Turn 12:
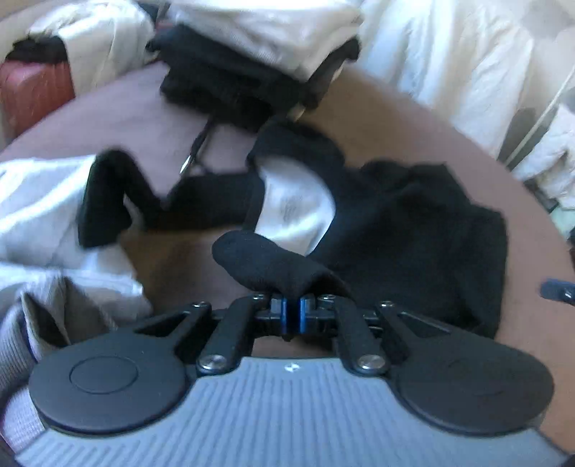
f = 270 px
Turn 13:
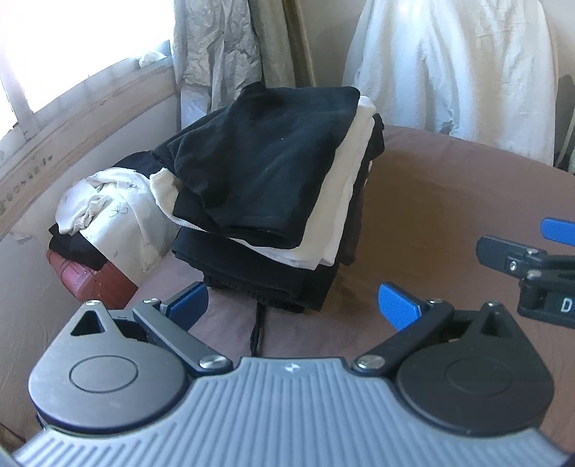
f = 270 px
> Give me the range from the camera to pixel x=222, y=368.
6.2 cm, roughly.
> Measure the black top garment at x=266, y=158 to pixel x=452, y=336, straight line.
I'd say 28.5 cm.
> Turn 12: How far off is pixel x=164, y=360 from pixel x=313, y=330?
~6.4 cm
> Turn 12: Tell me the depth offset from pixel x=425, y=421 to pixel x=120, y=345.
About 2.1 cm.
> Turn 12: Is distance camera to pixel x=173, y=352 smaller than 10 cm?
Yes.
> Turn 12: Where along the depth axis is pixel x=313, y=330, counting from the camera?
About 10.9 cm from the camera.
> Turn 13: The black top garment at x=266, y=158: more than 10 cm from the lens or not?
Yes.
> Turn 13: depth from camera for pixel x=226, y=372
I'd say 6.2 cm.
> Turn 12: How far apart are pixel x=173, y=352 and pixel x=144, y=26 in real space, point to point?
Estimated: 57.7 cm.
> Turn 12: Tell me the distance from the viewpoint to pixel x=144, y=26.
The depth is 34.8 cm.
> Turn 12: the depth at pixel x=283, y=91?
The camera is 28.6 cm from pixel x=283, y=91.
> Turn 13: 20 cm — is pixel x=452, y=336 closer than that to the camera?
Yes.
